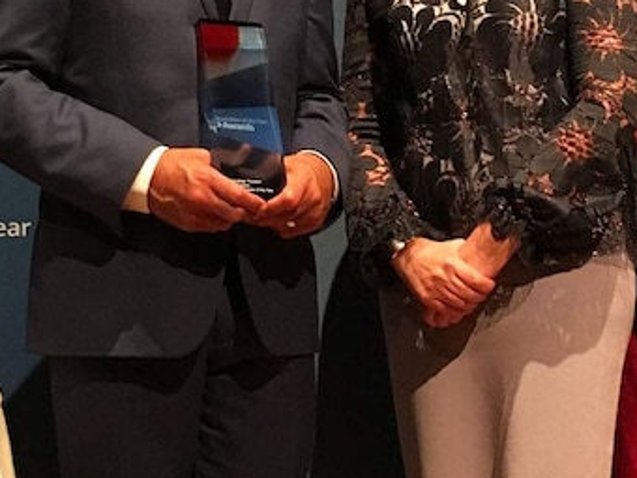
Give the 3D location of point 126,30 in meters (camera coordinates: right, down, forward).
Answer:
(-0.29, -0.32, 2.31)

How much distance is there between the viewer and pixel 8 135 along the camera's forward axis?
2.25m

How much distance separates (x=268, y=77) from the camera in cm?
227

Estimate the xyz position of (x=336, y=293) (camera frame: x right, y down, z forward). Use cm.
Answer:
(4, 11, 318)

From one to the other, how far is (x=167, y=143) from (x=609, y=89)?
695 mm

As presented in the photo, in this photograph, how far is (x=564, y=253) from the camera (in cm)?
235

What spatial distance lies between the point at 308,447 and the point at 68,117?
0.65 m

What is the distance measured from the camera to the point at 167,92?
2.32 metres

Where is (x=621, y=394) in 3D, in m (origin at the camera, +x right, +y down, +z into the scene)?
(0.55, 0.28, 2.73)

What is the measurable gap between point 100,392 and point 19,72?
49cm

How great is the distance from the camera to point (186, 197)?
2.19 metres

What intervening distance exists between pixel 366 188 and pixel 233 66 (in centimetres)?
38

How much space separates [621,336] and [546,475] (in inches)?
10.2

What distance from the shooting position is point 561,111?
8.02 ft

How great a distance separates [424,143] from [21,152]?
66 cm

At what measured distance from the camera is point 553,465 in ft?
7.94

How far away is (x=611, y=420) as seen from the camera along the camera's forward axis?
2.48m

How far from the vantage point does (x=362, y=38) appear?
2592mm
